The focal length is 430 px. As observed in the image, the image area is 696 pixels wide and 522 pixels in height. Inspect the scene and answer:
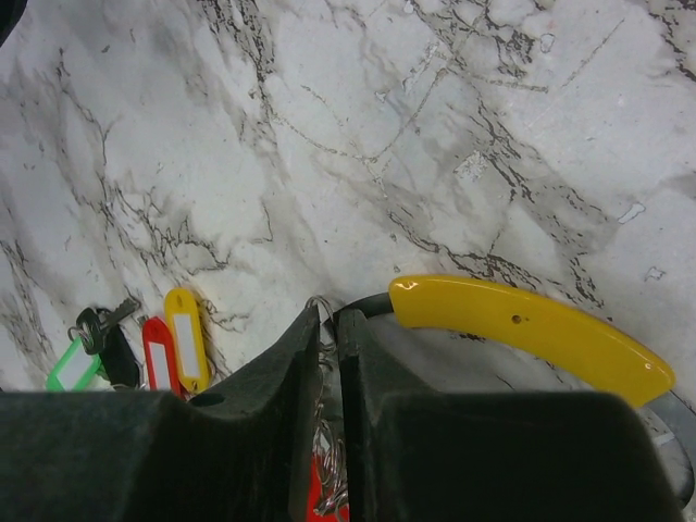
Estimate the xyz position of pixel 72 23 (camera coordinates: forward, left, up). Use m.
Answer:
(0.208, 0.137, 0.118)

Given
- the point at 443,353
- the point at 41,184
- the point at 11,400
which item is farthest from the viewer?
the point at 41,184

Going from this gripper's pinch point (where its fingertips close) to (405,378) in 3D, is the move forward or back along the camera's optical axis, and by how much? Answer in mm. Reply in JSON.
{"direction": "back", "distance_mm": 64}

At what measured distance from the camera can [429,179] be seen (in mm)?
137

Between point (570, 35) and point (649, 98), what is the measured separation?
27 millimetres

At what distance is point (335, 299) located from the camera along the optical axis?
15.9 centimetres

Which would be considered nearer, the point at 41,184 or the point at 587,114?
the point at 587,114

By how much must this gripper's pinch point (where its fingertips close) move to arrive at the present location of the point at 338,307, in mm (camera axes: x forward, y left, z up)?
(10, -3, 2)

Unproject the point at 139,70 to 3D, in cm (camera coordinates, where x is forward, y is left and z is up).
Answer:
(19.1, 9.5, 8.7)

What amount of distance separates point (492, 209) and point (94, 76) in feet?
0.651

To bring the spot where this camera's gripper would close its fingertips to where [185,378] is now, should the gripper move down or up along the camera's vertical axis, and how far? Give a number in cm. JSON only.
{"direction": "down", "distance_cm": 3.5}

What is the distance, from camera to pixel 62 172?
22.8 cm

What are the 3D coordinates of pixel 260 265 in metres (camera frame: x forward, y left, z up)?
(0.173, 0.036, -0.001)

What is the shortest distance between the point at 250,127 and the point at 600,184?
0.123 metres

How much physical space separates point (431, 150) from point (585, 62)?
0.155 ft

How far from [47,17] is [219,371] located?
0.658 ft

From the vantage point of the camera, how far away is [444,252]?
5.43 inches

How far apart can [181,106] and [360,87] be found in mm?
85

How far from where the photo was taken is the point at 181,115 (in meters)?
0.183

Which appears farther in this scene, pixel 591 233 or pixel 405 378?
pixel 591 233

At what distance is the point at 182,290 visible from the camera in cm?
18.9

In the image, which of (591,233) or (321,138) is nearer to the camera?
(591,233)

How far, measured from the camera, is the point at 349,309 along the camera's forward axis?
141 millimetres

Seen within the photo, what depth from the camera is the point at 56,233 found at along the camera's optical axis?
0.238 meters

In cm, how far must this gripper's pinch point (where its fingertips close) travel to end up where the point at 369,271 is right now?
2.1

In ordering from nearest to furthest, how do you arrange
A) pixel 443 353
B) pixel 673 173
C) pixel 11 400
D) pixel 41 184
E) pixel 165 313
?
pixel 11 400, pixel 673 173, pixel 443 353, pixel 165 313, pixel 41 184

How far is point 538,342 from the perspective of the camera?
0.411ft
